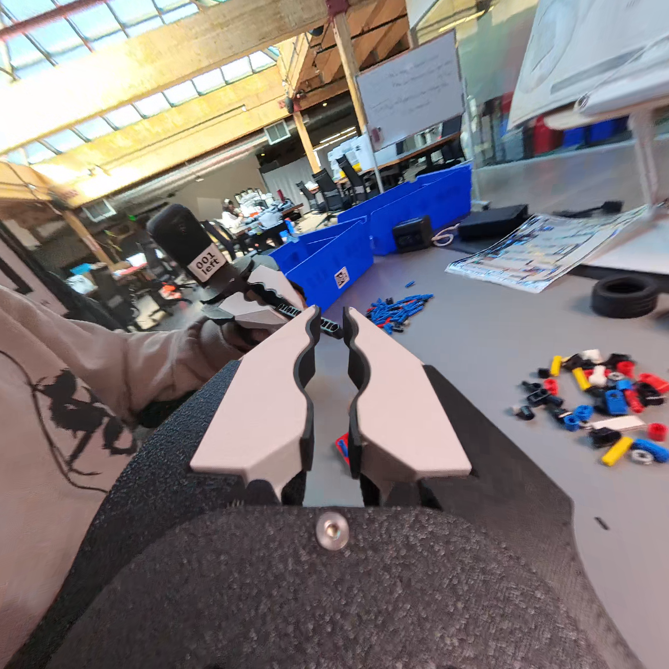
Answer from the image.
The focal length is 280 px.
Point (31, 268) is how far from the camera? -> about 62.3 cm
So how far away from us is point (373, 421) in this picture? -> about 7.4 cm
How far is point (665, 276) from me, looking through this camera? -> about 27.5 cm
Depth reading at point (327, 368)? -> about 36.2 cm
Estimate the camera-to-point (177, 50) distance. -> about 391.9 cm
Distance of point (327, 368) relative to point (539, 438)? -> about 22.8 cm
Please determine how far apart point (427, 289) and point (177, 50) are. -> about 572.4 cm
